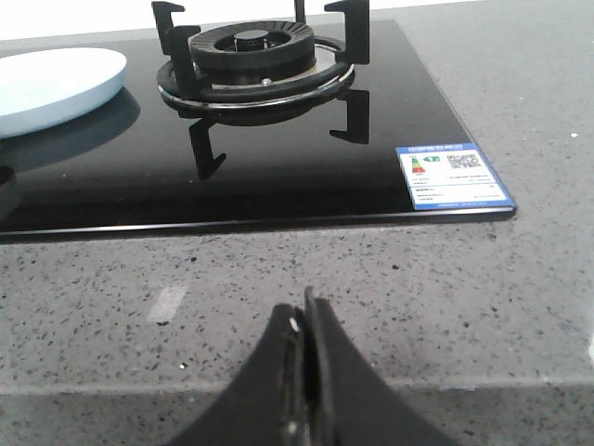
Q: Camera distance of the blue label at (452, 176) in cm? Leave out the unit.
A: 24.3
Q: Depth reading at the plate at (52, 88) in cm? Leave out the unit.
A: 42.0
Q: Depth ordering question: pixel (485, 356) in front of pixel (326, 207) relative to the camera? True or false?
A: true
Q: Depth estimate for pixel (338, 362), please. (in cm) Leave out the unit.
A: 8.3
